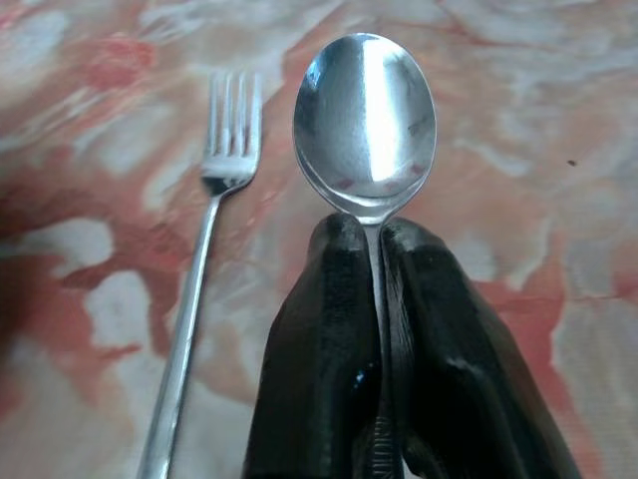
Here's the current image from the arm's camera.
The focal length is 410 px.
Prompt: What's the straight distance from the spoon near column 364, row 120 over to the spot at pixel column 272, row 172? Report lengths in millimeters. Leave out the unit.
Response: 62

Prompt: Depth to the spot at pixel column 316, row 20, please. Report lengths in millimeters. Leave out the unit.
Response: 219

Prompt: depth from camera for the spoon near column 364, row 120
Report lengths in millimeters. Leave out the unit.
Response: 116

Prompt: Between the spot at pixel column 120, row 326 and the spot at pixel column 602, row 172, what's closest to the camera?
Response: spot at pixel column 120, row 326

